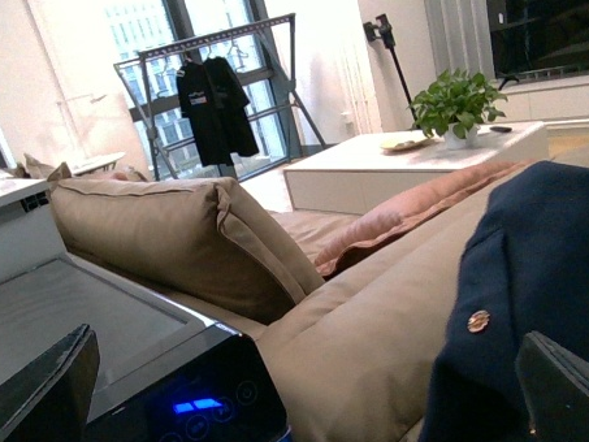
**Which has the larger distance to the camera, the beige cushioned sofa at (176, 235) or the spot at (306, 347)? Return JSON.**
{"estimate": "beige cushioned sofa at (176, 235)"}

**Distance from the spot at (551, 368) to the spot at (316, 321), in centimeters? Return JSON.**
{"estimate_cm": 50.6}

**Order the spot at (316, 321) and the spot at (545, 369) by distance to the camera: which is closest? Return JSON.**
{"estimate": "spot at (545, 369)"}

